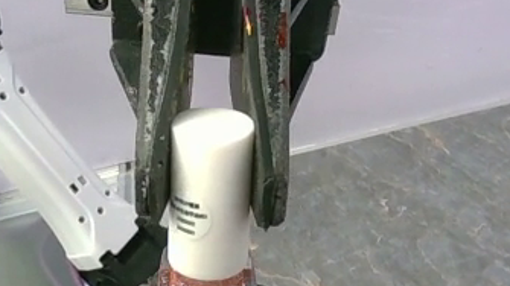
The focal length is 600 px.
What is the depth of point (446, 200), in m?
0.684
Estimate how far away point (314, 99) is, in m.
0.828
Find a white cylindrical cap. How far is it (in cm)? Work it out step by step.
Position in the image: (209, 244)
Edge pixels: (208, 279), (213, 109)
Size in pixels = sqrt((213 - 208)**2 + (279 - 109)**2) = 170 px
True size ~ 3.3 cm
Depth = focal length * true size / size in pixels = 600 * 3.3 / 170 = 11.6 cm
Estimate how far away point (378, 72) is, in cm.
80.9
